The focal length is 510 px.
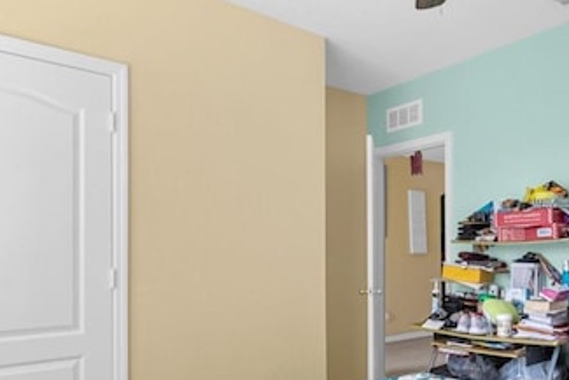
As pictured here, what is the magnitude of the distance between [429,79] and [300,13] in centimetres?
128

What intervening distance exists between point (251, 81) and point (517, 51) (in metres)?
1.77

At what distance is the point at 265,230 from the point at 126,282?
0.84m

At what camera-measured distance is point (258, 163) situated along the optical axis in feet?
10.4

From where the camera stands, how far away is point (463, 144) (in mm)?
3639

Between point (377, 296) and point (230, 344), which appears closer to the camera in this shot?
point (230, 344)

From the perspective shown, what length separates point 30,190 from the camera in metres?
2.53

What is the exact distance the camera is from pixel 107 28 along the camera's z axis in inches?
112

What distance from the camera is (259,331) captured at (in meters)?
3.03

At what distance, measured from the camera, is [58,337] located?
2519 millimetres

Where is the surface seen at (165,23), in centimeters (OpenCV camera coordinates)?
(-60, -86, 299)

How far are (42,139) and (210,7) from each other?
1.18 meters

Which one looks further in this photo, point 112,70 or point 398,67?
point 398,67

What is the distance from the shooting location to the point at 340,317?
13.4 ft

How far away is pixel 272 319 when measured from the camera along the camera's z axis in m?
3.08

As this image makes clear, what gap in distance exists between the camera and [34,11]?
2.66 meters

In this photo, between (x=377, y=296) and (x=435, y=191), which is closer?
(x=377, y=296)

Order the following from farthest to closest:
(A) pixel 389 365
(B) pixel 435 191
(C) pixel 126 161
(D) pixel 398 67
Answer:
1. (B) pixel 435 191
2. (A) pixel 389 365
3. (D) pixel 398 67
4. (C) pixel 126 161

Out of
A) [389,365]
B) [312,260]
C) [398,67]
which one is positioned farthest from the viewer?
[389,365]

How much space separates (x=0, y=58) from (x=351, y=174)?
2.57 metres

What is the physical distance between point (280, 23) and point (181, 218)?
1382 millimetres

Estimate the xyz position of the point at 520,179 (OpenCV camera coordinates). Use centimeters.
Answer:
(159, -8, 322)

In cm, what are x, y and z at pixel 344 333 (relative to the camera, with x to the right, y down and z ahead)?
(50, 120, 409)
